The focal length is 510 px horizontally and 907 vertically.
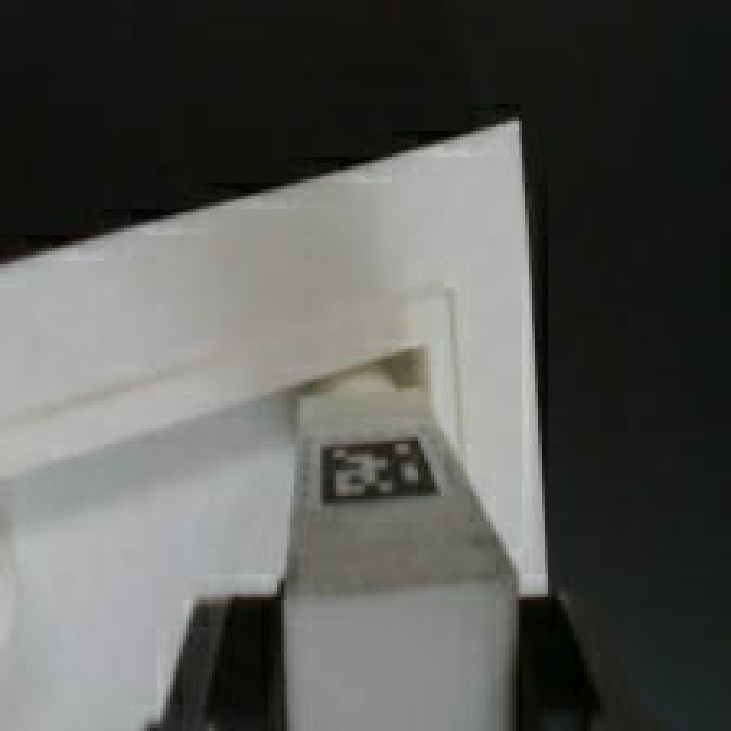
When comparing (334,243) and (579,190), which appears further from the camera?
(579,190)

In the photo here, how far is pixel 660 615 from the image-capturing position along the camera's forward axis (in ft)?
0.59

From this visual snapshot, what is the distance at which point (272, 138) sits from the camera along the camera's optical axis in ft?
0.48

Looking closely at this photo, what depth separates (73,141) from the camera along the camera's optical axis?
140 mm

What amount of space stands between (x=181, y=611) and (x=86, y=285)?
0.07 m

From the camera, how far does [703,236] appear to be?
16.7 centimetres

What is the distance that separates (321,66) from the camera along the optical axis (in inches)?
5.78

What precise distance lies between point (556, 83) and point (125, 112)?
12.4cm

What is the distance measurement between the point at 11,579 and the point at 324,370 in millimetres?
98

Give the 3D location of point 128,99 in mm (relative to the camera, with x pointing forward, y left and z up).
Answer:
(141, 66, 40)

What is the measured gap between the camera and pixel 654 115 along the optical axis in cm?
16.0

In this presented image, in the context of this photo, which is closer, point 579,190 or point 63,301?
point 63,301

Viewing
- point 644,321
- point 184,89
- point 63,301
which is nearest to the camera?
point 63,301

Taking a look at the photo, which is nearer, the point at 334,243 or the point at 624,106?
the point at 334,243

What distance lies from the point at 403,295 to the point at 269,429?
0.05 metres

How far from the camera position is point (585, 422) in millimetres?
168

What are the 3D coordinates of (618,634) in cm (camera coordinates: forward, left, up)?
(17.8, -8.5, -5.3)

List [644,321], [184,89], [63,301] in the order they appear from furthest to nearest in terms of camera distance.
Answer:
[644,321]
[184,89]
[63,301]

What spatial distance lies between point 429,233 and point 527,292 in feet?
0.09

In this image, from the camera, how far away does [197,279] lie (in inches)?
4.78

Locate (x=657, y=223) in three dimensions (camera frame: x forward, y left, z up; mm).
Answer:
(164, -91, 24)

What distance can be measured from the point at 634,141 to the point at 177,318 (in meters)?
0.14

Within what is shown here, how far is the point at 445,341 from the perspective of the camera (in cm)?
13.1
